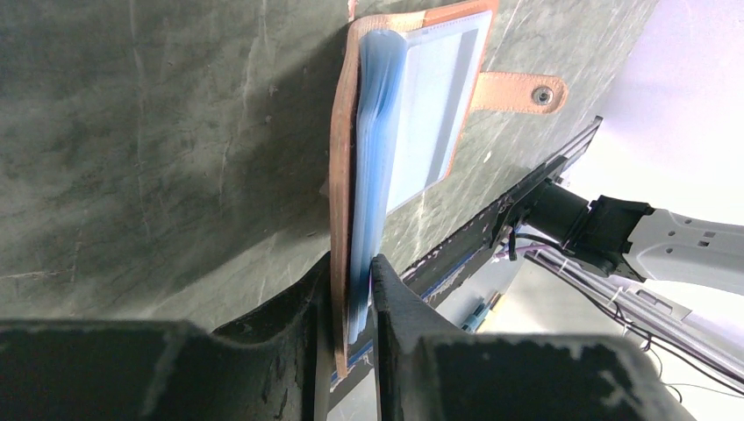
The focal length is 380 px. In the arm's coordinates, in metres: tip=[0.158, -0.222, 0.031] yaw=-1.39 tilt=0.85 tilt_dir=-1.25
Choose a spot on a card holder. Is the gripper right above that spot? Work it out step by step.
Card holder: pixel (421, 114)
Spot straight below the gripper: (305, 220)
Offset right in the image ≈ 0.063 m
Offset up in the image ≈ 0.029 m
Image right, in the arm's axes = (cos(yaw), sin(yaw)) = (cos(-1.39), sin(-1.39)) = (0.180, -0.984)
Image up, in the arm's axes = (-sin(yaw), cos(yaw)) = (0.984, 0.180)
Move = offset right * image right + offset up * image up = 0.063 * (0.180, -0.984) + 0.029 * (0.984, 0.180) = (0.040, -0.057) m
Target = tip + move = (0.158, -0.222) + (0.040, -0.057) = (0.198, -0.279) m
Length of the move = sqrt(0.040^2 + (-0.057)^2) = 0.070 m
Lined up (within 0.02 m)? 0.070 >= 0.02, so no
